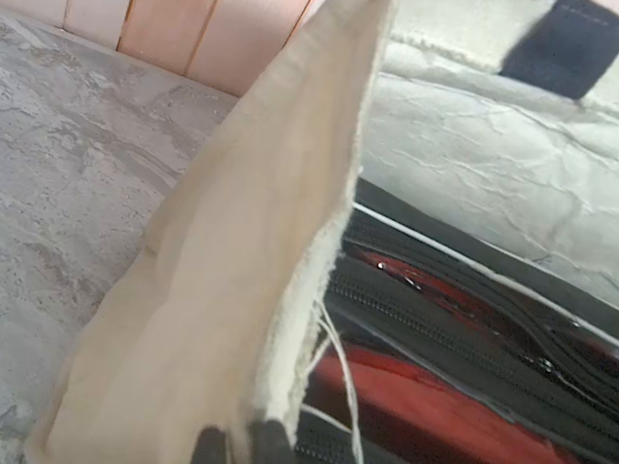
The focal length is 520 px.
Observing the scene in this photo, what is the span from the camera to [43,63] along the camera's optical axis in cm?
36.5

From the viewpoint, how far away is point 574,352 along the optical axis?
0.805ft

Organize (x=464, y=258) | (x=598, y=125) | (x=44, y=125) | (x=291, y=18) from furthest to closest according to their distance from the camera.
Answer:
1. (x=291, y=18)
2. (x=44, y=125)
3. (x=464, y=258)
4. (x=598, y=125)

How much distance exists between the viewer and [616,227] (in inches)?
8.99

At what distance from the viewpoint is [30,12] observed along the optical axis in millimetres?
393

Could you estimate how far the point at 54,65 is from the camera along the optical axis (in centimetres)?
36.9

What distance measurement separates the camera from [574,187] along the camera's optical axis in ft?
0.715

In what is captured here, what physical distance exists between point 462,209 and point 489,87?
71 mm

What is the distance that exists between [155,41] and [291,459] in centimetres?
40.8

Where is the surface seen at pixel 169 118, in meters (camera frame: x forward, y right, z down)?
(0.404, -0.115, -0.087)

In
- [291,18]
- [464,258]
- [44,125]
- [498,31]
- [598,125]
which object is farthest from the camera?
[291,18]

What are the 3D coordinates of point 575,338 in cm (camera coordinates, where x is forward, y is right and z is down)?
(25.0, 11.3, 4.1)

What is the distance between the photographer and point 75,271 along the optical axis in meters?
0.309

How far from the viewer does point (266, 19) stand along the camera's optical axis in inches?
16.34

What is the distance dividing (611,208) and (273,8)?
0.946 feet

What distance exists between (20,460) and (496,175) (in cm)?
25.4

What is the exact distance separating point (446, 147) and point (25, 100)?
0.298m

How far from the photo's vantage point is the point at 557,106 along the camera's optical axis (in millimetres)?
183

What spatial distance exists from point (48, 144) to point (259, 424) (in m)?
0.316

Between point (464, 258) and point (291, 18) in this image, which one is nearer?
point (464, 258)

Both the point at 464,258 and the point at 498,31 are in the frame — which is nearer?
the point at 498,31

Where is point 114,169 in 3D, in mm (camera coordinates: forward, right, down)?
(355, -141, -42)
